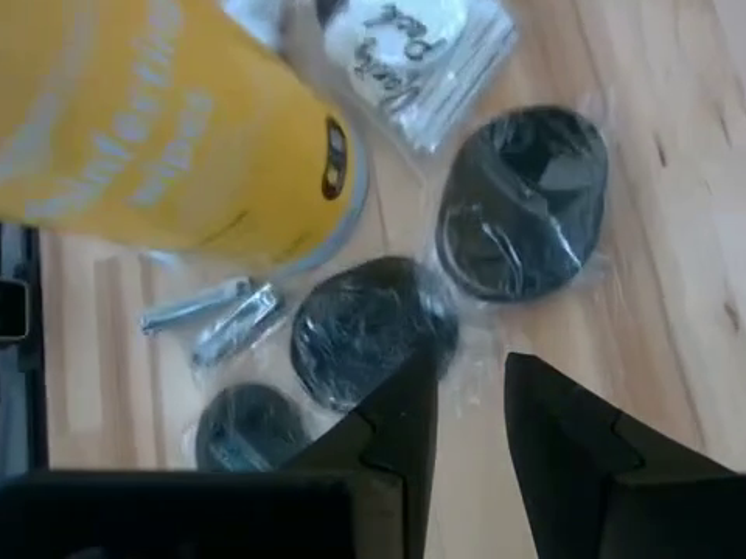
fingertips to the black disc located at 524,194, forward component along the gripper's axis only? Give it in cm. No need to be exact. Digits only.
13
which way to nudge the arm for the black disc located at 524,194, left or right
right
